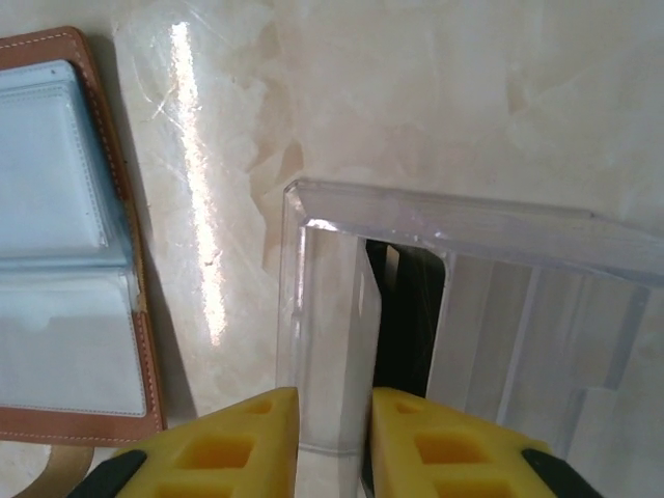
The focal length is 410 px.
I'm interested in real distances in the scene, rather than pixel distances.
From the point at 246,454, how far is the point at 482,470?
3.8cm

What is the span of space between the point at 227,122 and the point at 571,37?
10.5 cm

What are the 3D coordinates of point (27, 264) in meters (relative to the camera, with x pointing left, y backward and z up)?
(0.116, -0.154, -0.004)

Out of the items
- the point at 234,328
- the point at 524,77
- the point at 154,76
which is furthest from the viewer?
the point at 234,328

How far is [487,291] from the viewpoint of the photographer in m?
0.134

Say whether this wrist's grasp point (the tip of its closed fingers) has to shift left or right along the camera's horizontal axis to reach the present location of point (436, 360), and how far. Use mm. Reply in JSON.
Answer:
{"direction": "right", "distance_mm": 36}

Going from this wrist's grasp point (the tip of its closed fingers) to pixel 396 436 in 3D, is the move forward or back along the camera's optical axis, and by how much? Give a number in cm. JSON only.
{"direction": "back", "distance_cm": 2.5}

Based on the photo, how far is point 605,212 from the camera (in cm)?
12.1

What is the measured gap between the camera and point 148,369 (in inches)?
6.25

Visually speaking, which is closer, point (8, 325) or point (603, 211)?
point (603, 211)

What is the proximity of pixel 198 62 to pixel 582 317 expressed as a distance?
5.90 inches

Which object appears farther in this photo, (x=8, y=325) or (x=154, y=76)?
(x=8, y=325)

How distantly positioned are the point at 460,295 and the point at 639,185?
0.060m

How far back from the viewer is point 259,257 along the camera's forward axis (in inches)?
5.81

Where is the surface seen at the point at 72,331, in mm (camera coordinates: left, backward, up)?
(103, -160, -31)

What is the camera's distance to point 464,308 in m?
0.137

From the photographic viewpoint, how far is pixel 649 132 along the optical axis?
113mm

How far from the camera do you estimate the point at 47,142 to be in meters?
0.135

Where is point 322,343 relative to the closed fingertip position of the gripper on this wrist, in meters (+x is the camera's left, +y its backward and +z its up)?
(0.004, -0.057, 0.002)

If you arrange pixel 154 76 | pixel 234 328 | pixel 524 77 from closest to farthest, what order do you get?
1. pixel 524 77
2. pixel 154 76
3. pixel 234 328

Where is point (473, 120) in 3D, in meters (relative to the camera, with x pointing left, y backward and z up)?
(-0.042, -0.121, 0.040)

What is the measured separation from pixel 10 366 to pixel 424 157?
0.188 m

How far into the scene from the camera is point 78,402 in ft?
0.547

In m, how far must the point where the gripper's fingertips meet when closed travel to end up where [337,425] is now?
0.073

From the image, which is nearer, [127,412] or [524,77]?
[524,77]

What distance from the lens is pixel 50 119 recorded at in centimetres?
13.3

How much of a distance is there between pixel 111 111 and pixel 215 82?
0.041 meters
